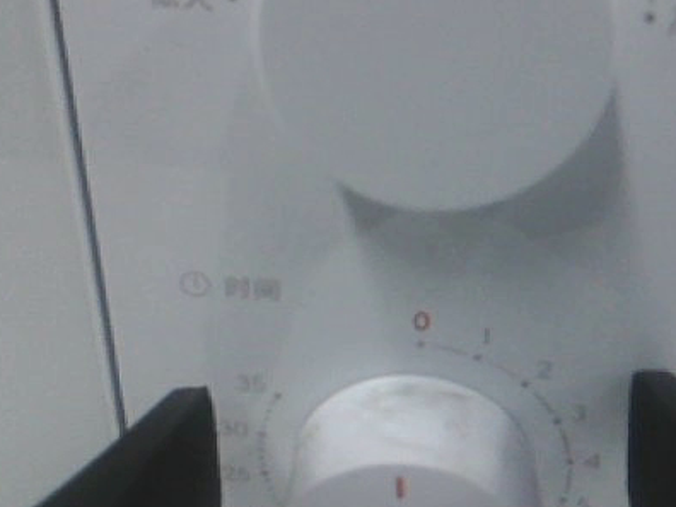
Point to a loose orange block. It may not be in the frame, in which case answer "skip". skip
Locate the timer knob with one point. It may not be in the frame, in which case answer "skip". (403, 492)
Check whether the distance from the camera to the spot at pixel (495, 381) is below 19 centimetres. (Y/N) Y
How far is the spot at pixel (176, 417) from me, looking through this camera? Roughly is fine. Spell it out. eleven centimetres
